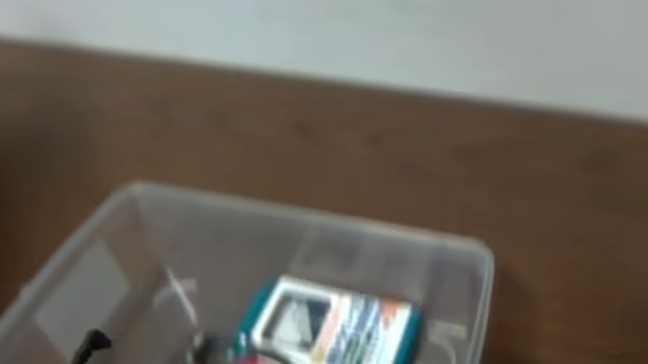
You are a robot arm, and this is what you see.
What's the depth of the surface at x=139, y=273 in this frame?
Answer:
57.3 centimeters
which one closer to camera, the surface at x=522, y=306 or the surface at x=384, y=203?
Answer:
The surface at x=522, y=306
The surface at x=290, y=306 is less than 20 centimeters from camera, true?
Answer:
No
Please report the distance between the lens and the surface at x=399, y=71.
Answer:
77.1 centimeters
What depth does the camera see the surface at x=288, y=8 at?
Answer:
77.3 centimeters
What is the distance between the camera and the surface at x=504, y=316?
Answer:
51.7 centimeters
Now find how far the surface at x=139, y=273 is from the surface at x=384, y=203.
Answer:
23.6 centimeters
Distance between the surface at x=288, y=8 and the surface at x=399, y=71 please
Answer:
15.2 centimeters
